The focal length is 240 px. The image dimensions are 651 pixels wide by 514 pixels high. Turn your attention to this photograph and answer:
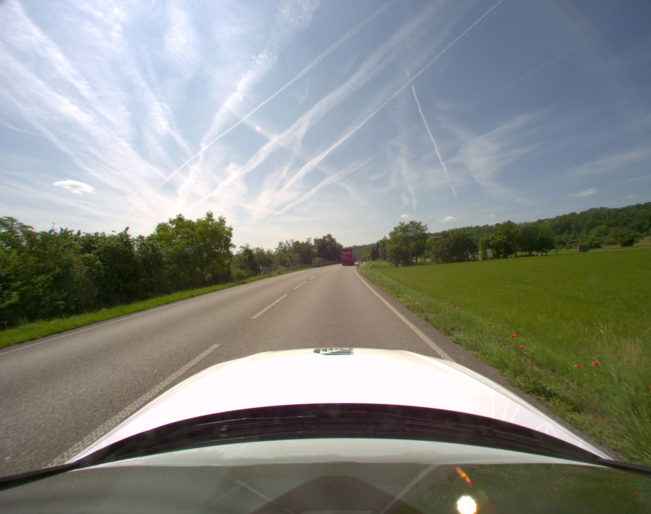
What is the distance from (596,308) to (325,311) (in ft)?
35.3

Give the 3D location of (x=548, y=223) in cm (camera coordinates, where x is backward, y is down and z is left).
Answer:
(-6410, -838, -5744)

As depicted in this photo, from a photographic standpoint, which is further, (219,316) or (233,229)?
(233,229)

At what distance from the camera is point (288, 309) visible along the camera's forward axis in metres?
7.19

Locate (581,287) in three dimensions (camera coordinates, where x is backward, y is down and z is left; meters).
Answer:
(-13.66, 1.80, -14.10)

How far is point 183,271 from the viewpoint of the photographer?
51.9 feet

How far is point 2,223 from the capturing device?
21194 millimetres

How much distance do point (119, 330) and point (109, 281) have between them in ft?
22.9

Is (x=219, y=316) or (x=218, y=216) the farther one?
(x=218, y=216)

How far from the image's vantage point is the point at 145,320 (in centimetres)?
638

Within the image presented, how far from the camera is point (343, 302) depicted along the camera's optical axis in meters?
8.29

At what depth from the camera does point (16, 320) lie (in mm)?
7221

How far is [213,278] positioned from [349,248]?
123ft

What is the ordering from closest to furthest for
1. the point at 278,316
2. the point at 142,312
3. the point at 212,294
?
the point at 278,316, the point at 142,312, the point at 212,294

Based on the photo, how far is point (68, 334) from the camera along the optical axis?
5376 mm

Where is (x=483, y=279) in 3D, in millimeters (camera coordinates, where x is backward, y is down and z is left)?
(-20799, 2034, -13133)

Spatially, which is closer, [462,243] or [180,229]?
[180,229]

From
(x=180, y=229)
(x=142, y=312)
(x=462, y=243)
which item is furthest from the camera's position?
(x=462, y=243)

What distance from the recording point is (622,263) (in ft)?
82.4

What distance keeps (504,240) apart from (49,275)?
3121 inches

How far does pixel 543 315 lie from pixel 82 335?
14184mm

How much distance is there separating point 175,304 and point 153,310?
3.24 ft

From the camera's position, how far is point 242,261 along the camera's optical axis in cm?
2531
